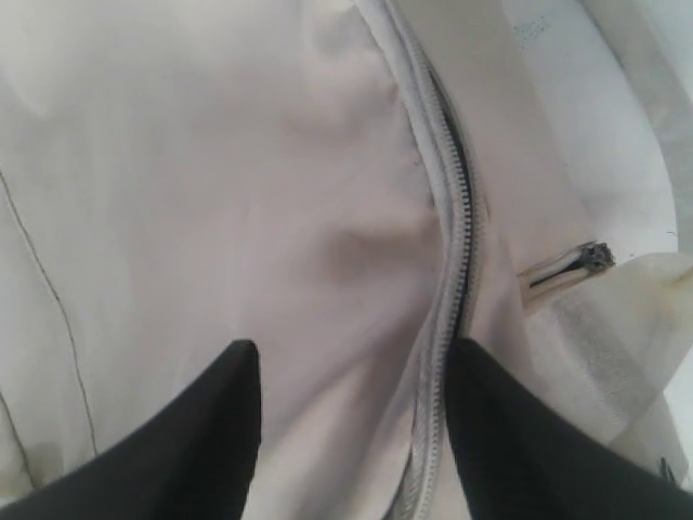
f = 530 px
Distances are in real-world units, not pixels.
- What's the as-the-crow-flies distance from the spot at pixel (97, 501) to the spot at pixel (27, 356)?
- About 10 in.
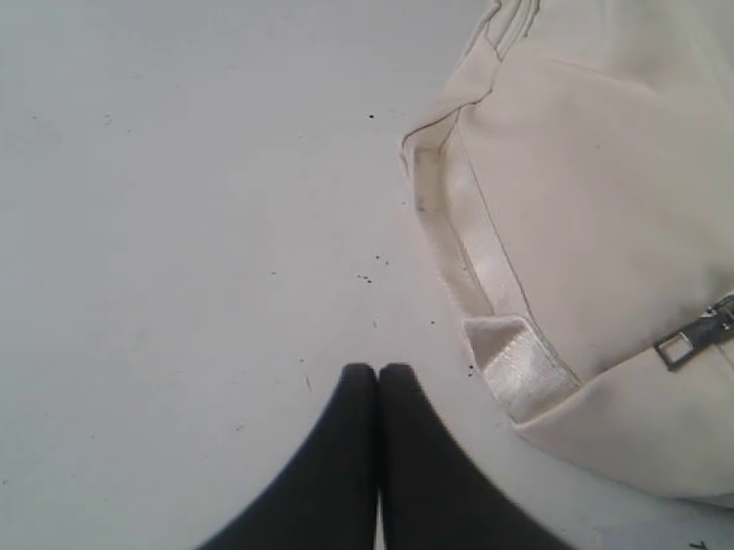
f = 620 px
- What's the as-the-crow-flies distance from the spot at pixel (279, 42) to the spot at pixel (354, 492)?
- About 21 in.
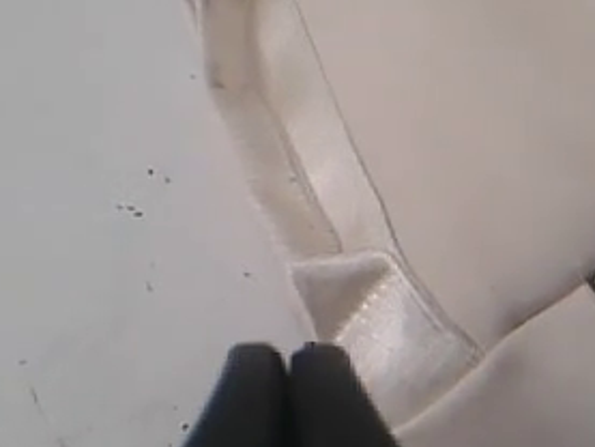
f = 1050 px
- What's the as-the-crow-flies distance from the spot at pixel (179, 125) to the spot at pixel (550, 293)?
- About 6 in.
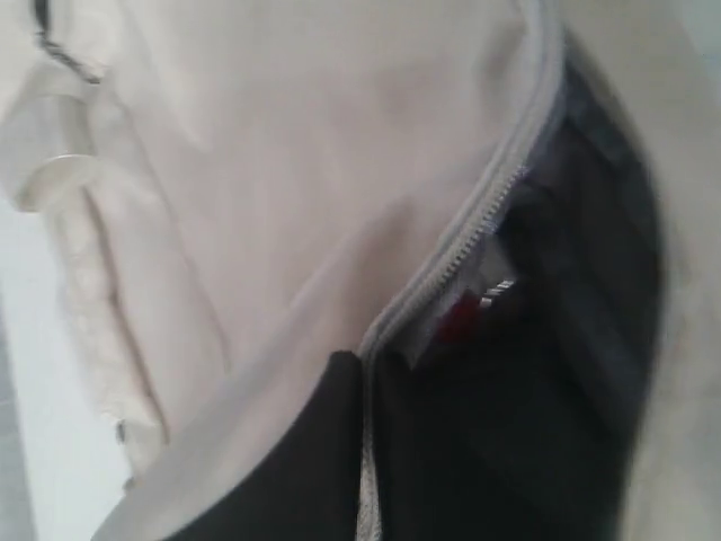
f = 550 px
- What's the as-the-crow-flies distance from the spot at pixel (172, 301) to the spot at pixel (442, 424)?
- About 10 in.
